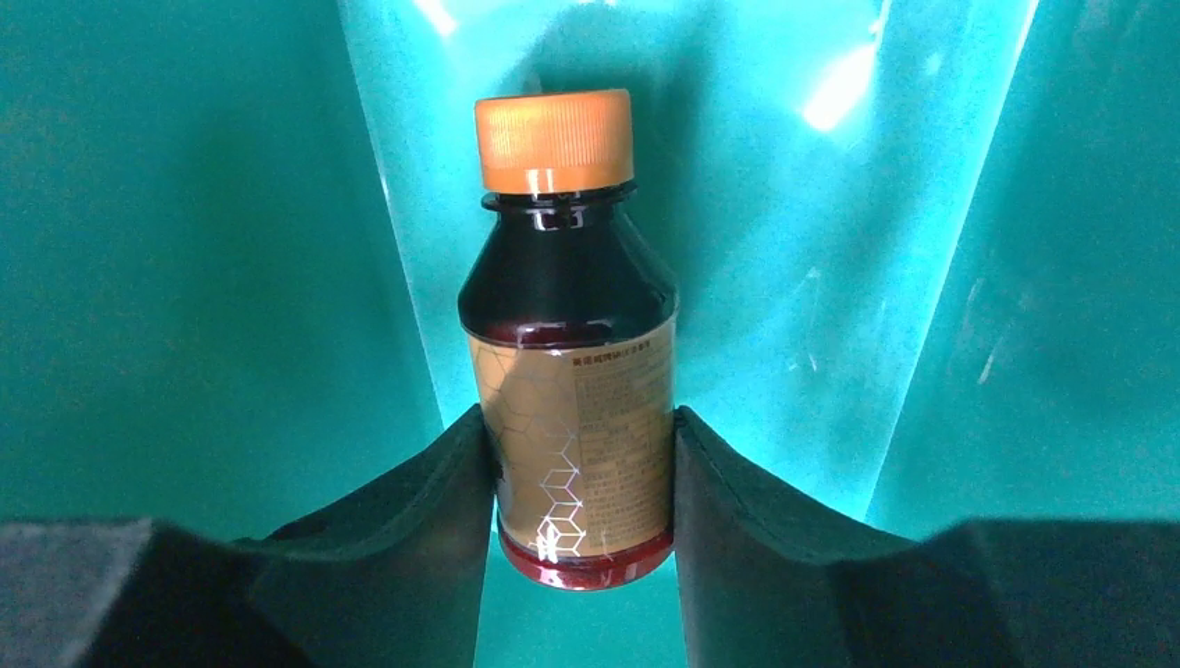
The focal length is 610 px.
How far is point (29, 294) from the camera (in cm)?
7.6
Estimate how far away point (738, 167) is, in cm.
14.0
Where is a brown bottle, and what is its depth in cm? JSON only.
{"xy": [567, 295], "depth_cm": 11.1}
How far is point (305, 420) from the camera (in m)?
0.132
